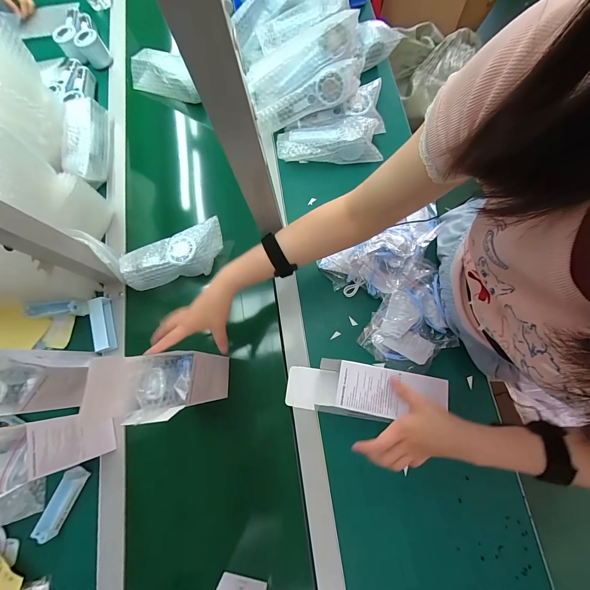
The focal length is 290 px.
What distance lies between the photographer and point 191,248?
1.771 ft

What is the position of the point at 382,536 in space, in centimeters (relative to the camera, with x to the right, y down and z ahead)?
(16.3, 45.1, 54.4)

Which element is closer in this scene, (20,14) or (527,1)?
(20,14)

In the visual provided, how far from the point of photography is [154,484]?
24.61 inches

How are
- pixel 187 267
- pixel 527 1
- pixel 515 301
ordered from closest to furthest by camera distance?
pixel 515 301 → pixel 187 267 → pixel 527 1

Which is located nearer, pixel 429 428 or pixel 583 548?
pixel 429 428

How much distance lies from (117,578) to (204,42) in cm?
84.2

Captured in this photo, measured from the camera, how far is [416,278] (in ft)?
1.712

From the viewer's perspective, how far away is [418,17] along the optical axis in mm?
1166

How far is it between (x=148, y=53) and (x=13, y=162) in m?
0.446

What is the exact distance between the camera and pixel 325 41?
1.682 ft

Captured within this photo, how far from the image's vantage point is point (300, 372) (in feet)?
1.707

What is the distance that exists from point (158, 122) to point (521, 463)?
997 millimetres

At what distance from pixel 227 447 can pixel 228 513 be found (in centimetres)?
12.9

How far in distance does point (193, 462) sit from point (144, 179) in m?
0.810

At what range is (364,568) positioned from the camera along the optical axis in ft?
1.659

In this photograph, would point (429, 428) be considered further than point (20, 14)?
No

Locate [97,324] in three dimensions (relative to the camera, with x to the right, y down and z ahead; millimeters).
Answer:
(-370, 55, 548)

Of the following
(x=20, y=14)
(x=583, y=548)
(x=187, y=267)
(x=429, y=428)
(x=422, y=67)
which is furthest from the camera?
(x=583, y=548)

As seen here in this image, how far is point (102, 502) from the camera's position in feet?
1.838

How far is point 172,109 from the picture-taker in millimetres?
738

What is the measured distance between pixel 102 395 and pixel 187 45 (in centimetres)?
41.7

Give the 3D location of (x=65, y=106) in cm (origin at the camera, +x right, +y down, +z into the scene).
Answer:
(-48.0, -39.5, 60.9)
